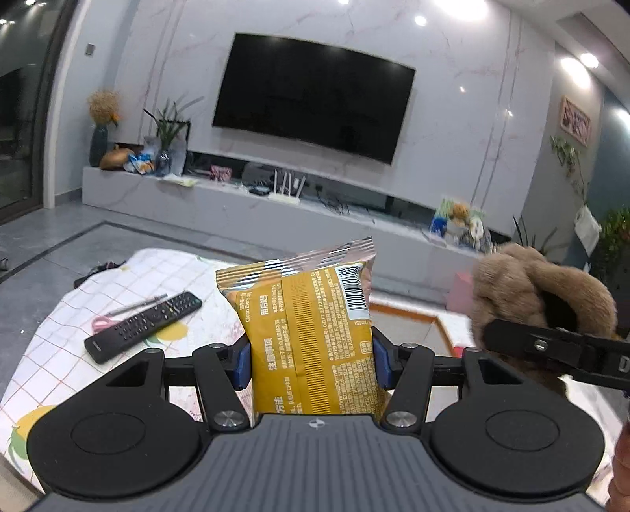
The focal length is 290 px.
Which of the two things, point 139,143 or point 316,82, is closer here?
point 316,82

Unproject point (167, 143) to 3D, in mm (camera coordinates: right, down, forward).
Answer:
(-977, -804, 1660)

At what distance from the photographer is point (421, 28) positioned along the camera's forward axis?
1382mm

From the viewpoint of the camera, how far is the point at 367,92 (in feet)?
4.988

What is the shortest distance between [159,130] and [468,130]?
2160 millimetres

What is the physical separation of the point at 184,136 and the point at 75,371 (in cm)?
190.3

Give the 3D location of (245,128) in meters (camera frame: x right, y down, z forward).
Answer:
(-0.428, -0.844, 1.649)

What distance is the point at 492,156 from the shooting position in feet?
5.559

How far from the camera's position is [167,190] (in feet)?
5.455

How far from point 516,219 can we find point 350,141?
1.413 meters

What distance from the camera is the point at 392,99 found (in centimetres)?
152.6

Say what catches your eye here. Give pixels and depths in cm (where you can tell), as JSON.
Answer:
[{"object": "checked cloth", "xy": [50, 355]}, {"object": "yellow pack", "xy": [312, 339], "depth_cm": 12.1}]

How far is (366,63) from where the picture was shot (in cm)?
144.3

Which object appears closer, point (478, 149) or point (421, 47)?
point (421, 47)

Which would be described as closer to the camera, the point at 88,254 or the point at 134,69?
the point at 88,254

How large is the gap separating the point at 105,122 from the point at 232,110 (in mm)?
1035

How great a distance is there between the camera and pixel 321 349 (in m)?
0.119

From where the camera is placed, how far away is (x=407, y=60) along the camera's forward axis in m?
1.494
